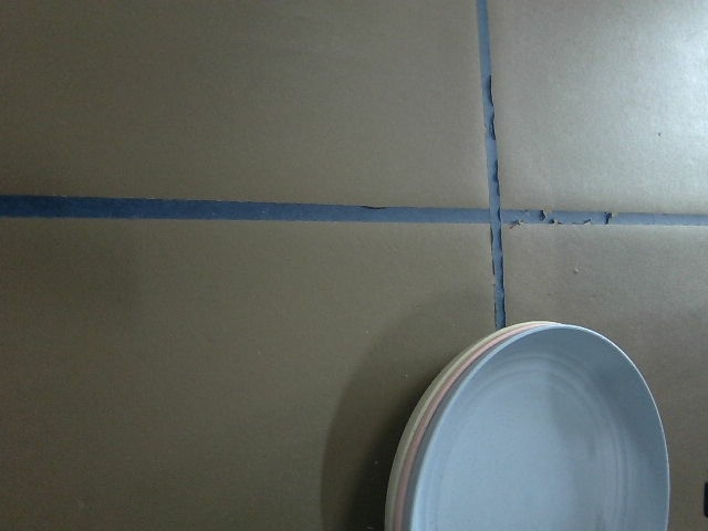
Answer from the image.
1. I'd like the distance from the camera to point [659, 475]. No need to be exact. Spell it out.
Fifteen inches
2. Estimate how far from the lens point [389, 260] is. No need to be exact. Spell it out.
Twelve inches
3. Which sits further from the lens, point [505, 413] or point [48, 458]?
Point [505, 413]
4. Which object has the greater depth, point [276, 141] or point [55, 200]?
Point [276, 141]
